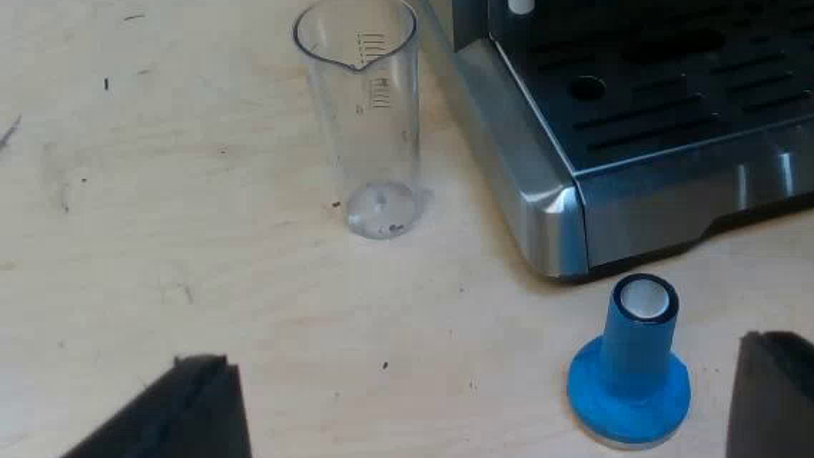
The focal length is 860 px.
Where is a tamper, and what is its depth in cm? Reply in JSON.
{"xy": [630, 362], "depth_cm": 33.8}
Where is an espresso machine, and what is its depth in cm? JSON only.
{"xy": [673, 105], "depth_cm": 41.4}
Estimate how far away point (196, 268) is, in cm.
42.8
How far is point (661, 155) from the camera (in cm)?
39.2
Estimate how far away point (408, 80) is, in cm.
37.3
